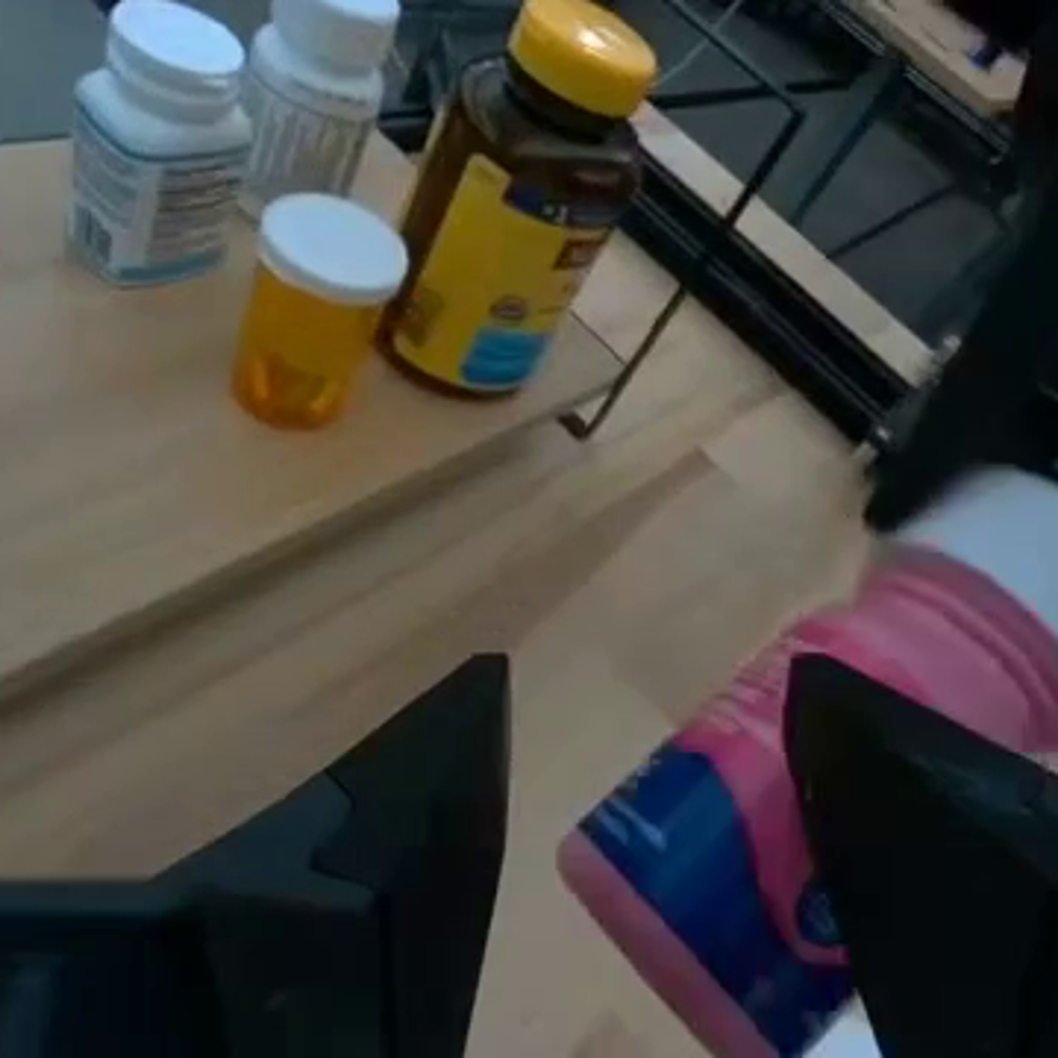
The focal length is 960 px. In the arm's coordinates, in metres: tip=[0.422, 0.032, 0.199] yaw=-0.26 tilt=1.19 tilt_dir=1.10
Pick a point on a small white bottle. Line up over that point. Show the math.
Small white bottle: at (160, 130)
Going straight down, the gripper lands: below the image
Error right in the image ≈ -0.111 m
Error up in the image ≈ 0.234 m
Image right, in the arm's axes = (cos(yaw), sin(yaw)) = (cos(-0.26), sin(-0.26)) = (0.966, -0.257)
Image up, in the arm's axes = (-sin(yaw), cos(yaw)) = (0.257, 0.966)
Move = error right × image right + error up × image up = -0.111 × (0.966, -0.257) + 0.234 × (0.257, 0.966) = (-0.047, 0.255) m
New position = tip + move = (0.422, 0.032) + (-0.047, 0.255) = (0.375, 0.287) m
Length of the move = √((-0.047)² + 0.255²) = 0.259 m
Lined up before the move (within 0.02 m)? 0.259 ≥ 0.02, so no
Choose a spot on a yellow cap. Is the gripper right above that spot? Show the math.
Yellow cap: at (577, 48)
Going straight down, the gripper lands: below the image
Error right in the image ≈ -0.006 m
Error up in the image ≈ 0.244 m
Image right, in the arm's axes = (cos(yaw), sin(yaw)) = (cos(-0.26), sin(-0.26)) = (0.966, -0.257)
Image up, in the arm's axes = (-sin(yaw), cos(yaw)) = (0.257, 0.966)
Move = error right × image right + error up × image up = -0.006 × (0.966, -0.257) + 0.244 × (0.257, 0.966) = (0.057, 0.237) m
New position = tip + move = (0.422, 0.032) + (0.057, 0.237) = (0.479, 0.269) m
Length of the move = √(0.057² + 0.237²) = 0.244 m
Lined up (within 0.02 m)? 0.244 ≥ 0.02, so no
